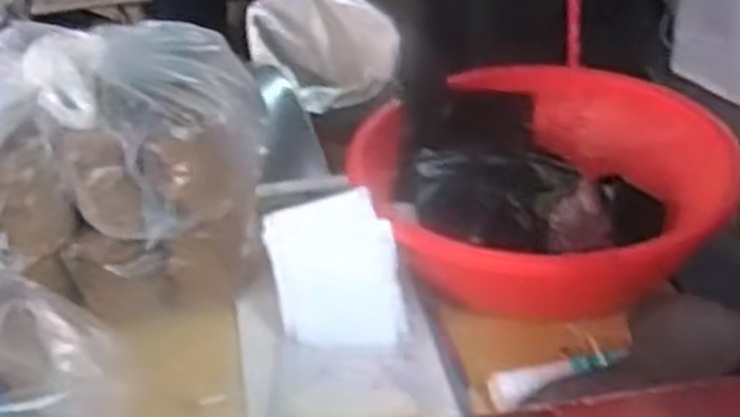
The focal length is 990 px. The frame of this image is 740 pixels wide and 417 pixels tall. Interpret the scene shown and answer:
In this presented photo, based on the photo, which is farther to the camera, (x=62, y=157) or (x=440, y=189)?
(x=440, y=189)

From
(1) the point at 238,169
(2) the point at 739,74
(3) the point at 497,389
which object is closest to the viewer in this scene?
(2) the point at 739,74

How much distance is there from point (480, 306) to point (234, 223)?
28.9 centimetres

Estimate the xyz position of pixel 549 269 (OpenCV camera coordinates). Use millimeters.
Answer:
(197, 67, 1129)

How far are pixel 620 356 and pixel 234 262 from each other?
16.37 inches

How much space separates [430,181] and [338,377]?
262 mm

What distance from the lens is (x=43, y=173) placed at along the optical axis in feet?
3.360

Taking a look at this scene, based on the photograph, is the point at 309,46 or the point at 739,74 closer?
the point at 739,74

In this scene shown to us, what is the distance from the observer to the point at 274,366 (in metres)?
1.036

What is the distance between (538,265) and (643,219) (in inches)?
4.86

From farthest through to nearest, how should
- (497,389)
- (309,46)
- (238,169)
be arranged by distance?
1. (309,46)
2. (238,169)
3. (497,389)

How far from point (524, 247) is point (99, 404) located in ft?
1.653

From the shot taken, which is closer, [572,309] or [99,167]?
[99,167]

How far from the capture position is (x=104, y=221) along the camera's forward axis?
1.047m

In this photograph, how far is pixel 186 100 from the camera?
3.524 feet

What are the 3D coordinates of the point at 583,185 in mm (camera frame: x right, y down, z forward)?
(234, -26, 1131)

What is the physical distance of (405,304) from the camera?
3.428 ft

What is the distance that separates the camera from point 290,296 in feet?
3.485

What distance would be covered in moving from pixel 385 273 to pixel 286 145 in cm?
113.5

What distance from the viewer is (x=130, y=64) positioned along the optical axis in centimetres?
109.0

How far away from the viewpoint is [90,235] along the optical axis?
1.081 metres

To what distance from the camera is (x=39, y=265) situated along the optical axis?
1074 mm

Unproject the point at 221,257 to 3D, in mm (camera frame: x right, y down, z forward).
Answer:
(-167, 55, 1097)
